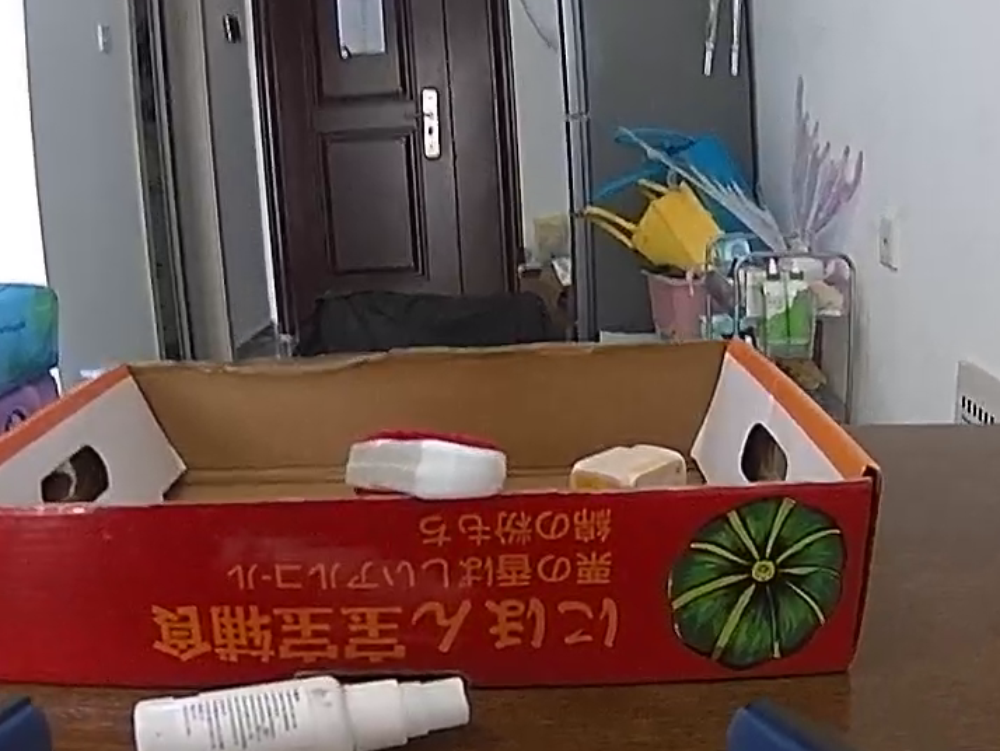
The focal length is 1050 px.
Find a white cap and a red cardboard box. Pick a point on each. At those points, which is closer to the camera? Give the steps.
White cap: pixel (385, 711), depth ≈ 29.2 cm
Red cardboard box: pixel (167, 527), depth ≈ 32.6 cm
Comparison: 29.2 < 32.6
Answer: white cap
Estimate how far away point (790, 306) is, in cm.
181.6
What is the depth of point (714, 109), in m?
2.798
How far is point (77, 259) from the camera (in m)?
2.930
